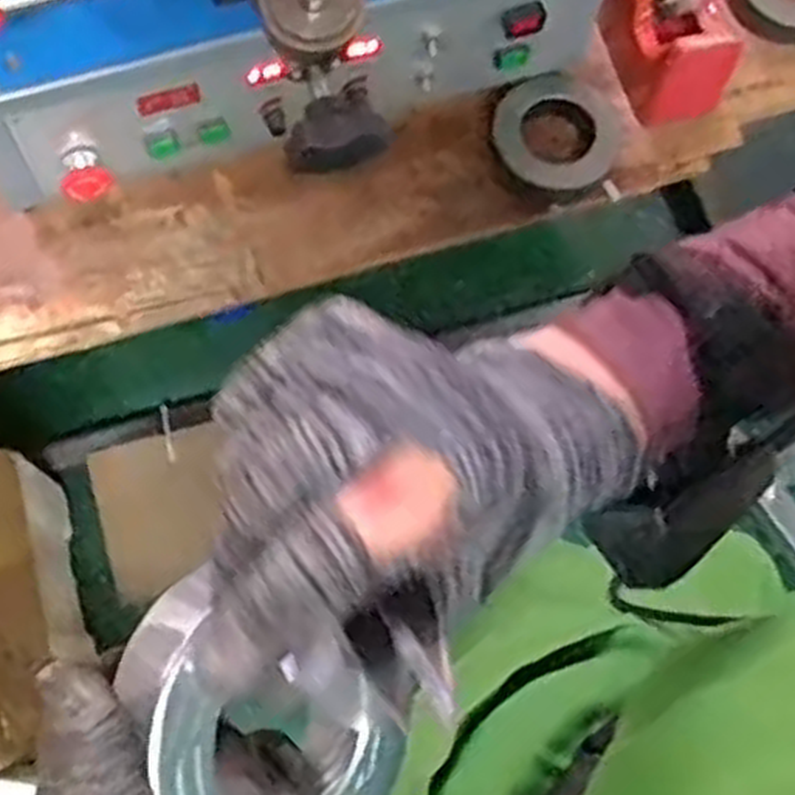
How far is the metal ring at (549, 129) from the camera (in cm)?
88.2
